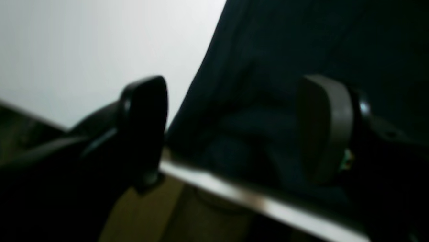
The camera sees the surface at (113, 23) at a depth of 17.5 centimeters.
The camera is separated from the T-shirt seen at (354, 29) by 16.6 centimeters.
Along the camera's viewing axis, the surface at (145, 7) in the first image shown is 17.3 centimeters out.
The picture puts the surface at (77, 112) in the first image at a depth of 17.7 centimeters.
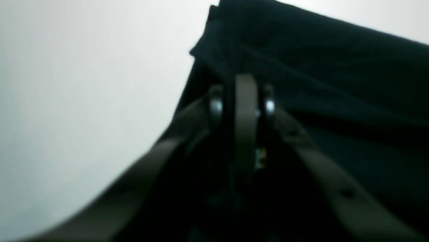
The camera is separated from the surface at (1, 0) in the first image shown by 17.7 centimeters.
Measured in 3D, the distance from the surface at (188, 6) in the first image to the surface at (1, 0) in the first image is 12.4 centimeters.
